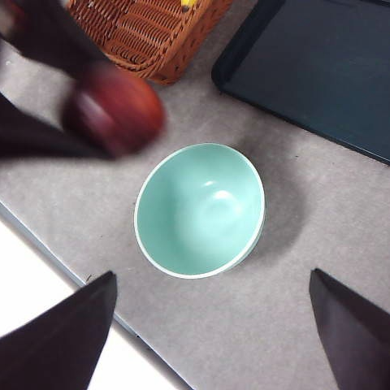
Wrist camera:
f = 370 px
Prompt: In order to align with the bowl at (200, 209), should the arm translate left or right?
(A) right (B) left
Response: (B) left

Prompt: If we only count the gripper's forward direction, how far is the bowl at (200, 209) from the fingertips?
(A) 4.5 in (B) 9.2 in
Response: (B) 9.2 in

